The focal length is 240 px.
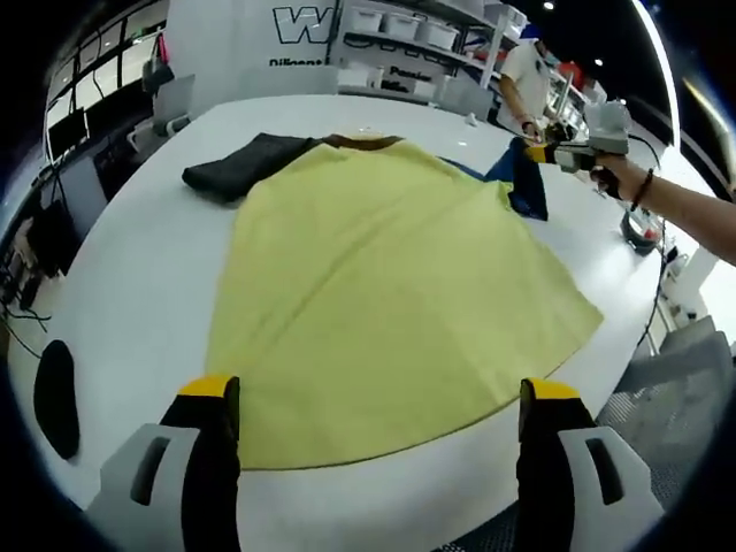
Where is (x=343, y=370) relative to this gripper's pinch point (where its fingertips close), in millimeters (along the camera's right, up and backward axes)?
(-14, -2, -3)

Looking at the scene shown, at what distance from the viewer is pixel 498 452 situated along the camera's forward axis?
0.104m

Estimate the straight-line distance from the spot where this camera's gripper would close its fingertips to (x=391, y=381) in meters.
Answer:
0.016

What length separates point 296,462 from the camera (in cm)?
8.9

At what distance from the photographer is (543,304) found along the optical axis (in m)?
0.190

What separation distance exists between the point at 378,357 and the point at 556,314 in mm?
178

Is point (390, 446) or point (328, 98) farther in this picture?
point (328, 98)

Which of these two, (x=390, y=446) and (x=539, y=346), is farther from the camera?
(x=539, y=346)

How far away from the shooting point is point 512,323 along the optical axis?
169 millimetres

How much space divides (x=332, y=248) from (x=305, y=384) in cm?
10.7

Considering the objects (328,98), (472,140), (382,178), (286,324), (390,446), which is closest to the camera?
(390,446)

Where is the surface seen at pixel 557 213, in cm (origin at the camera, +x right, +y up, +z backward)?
(36.1, 12.3, -36.9)

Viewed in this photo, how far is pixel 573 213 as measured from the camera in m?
0.407

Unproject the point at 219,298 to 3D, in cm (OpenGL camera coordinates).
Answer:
(-10.7, -1.6, -14.4)

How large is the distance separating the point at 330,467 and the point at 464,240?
0.713 ft

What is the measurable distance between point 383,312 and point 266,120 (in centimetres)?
55.3

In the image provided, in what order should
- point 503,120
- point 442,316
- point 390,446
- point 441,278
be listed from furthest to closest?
point 503,120
point 441,278
point 442,316
point 390,446

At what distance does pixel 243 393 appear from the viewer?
0.348ft

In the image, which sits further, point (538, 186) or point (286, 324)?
point (538, 186)

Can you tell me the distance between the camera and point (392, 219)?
0.228 meters

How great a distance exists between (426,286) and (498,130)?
129.0 cm

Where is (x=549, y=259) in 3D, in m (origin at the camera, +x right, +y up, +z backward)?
(0.216, 0.020, -0.243)

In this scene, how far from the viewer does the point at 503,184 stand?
1.030 feet

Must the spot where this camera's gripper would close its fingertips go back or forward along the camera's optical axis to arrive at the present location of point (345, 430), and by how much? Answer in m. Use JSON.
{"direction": "back", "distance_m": 0.019}

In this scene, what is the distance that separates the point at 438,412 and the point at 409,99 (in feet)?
7.803

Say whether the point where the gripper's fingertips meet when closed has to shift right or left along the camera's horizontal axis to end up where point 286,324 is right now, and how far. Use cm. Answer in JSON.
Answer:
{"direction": "left", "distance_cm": 5.0}

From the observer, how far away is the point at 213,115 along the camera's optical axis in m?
0.514
